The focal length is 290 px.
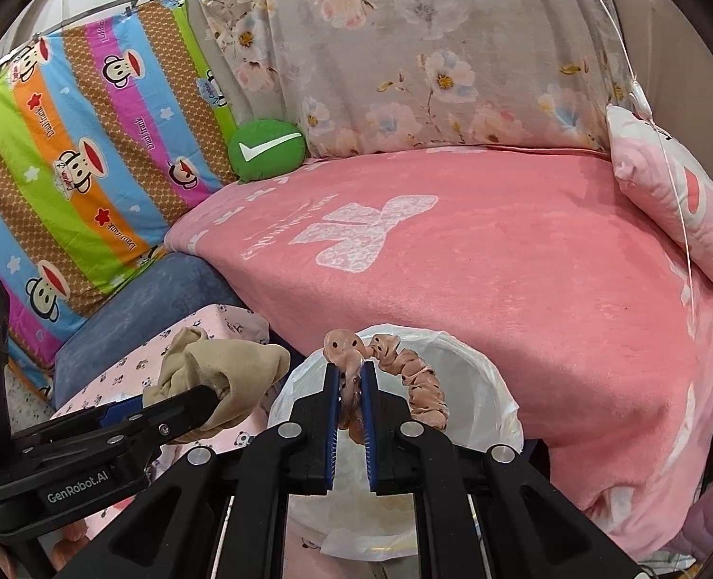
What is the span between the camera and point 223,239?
725 millimetres

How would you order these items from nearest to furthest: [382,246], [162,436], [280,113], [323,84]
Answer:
[162,436] < [382,246] < [323,84] < [280,113]

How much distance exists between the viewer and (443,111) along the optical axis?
0.757 meters

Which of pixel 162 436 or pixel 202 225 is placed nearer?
pixel 162 436

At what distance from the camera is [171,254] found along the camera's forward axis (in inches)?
39.28

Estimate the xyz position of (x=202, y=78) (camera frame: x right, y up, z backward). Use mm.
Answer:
(-669, 941, -913)

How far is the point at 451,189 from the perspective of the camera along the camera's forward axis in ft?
1.896

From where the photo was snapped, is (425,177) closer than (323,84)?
Yes

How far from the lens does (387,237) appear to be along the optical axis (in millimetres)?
489

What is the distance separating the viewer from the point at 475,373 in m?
0.292

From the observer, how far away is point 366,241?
0.497 metres

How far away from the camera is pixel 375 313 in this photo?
15.17 inches

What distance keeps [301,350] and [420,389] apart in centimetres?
52.9

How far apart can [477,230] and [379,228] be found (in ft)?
0.570

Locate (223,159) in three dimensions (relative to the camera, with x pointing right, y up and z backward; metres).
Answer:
(-0.601, 0.602, -1.154)

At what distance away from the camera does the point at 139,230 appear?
2.977 feet

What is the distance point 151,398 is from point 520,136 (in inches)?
37.14

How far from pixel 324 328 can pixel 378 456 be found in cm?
42.8

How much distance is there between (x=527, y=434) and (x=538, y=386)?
0.104 m

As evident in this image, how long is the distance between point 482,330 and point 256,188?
1.018 m

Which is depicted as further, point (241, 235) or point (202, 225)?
point (202, 225)

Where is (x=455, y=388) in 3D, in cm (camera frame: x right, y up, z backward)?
(12.4, -12.2, -33.9)

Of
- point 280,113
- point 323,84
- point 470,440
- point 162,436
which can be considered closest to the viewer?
point 162,436
